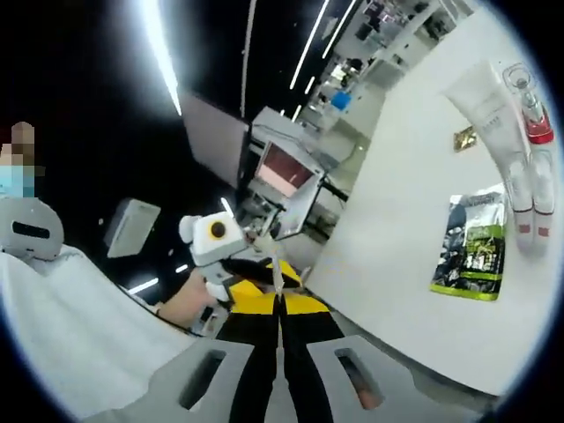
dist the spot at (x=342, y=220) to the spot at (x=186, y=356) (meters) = 0.64
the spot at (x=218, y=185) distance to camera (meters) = 4.19
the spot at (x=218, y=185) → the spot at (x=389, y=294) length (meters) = 4.32
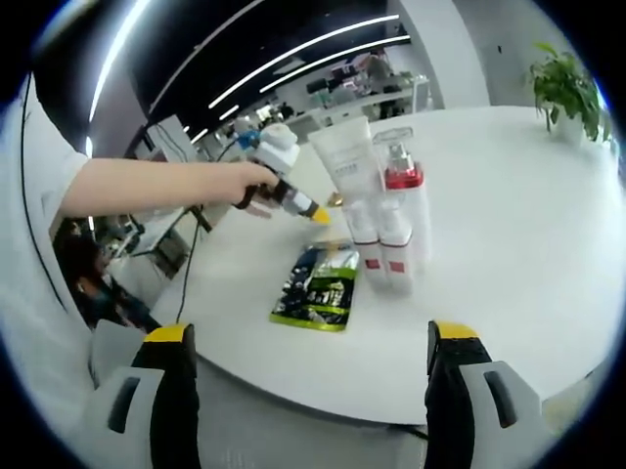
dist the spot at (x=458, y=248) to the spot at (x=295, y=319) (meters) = 0.24
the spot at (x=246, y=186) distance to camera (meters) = 0.31
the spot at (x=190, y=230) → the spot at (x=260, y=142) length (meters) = 2.10
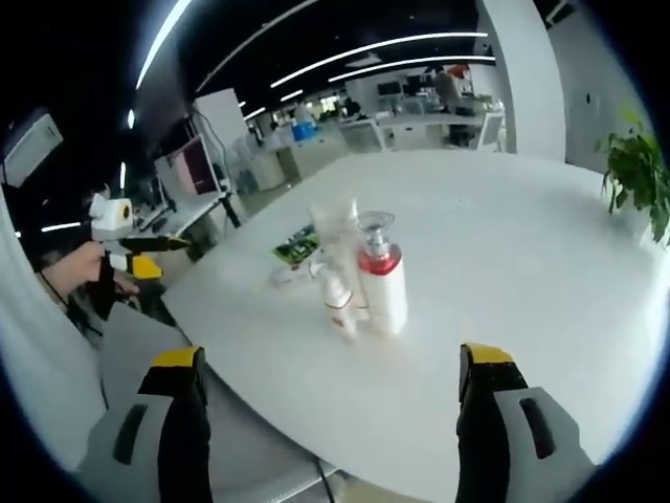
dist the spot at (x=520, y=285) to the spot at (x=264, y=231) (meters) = 0.67
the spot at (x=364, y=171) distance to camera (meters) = 0.87
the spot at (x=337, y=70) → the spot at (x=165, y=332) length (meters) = 5.64
